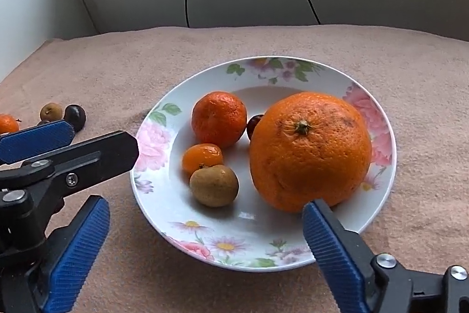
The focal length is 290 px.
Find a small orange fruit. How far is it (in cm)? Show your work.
Position in the image: (202, 159)
Opposite edges: (181, 165), (220, 149)
Size in the image = sqrt((220 - 181)^2 + (165 - 149)^2) = 42 px
Real size: about 2.9 cm
Distance = focal length * real size / size in the image = 290 * 2.9 / 42 = 20.0 cm
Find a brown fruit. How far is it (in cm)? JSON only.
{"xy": [214, 186], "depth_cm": 16.9}
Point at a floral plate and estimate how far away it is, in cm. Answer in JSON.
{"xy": [300, 71], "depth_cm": 22.7}
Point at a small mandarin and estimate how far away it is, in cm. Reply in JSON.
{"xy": [5, 124], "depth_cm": 29.1}
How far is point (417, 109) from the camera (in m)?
0.199
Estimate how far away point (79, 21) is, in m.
0.592
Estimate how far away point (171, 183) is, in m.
0.188
